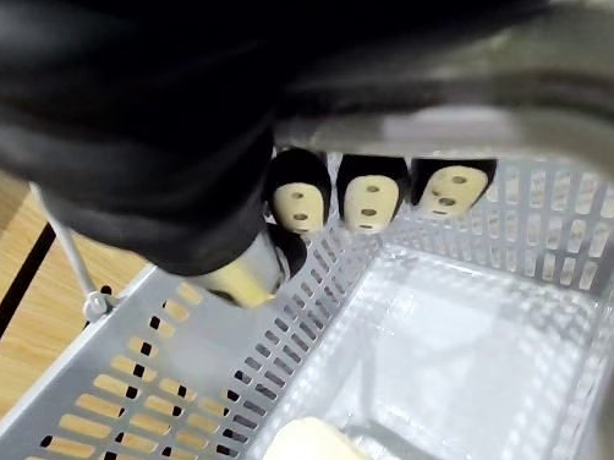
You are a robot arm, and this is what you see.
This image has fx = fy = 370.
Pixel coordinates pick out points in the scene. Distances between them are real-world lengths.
**Measure the straight-line distance from point (389, 255) to point (458, 434). Roughly is fine. Tell me briefly.**
Estimated: 16 cm.

**Tell me the distance from the camera to point (32, 122). Roughly is fine. Tell me briefly.**
Depth: 5 cm.

**Can you measure point (120, 207) to point (100, 354)? Roughly is fine. Tell me briefly.**
My estimate is 17 cm.

**What depth would a depth sensor at the camera report for point (389, 255)? Roughly is fine. Tell me briefly.**
I'd say 37 cm.

**what depth is point (590, 317) at
Roughly is fine. Tell me briefly.**
Point (590, 317) sits about 26 cm away.

**Along the viewing direction, how far away is point (458, 434)? Roughly is fine. Tell me briefly.**
It's 25 cm away.

**distance from point (32, 122) to point (590, 317)? Roughly is fine. Tell me briefly.**
About 33 cm.

**camera-to-point (389, 367) minus camera-to-point (100, 354)? Roughly is fine. Tell me briefly.**
I'd say 10 cm.

